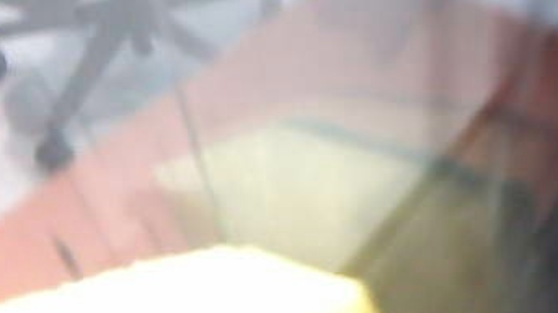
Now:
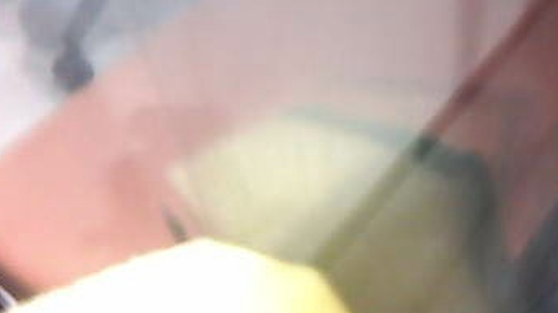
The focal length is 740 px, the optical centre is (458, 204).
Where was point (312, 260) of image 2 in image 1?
out of view
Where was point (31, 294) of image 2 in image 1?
out of view
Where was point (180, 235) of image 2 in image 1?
hidden
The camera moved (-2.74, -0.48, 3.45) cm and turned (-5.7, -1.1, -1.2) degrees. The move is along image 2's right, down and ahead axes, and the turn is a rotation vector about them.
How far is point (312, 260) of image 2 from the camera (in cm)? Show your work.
In image 1: out of view, so can't triangulate
Estimated depth ≈ 42.4 cm
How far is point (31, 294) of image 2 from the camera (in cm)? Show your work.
In image 1: out of view, so can't triangulate
Estimated depth ≈ 40.3 cm
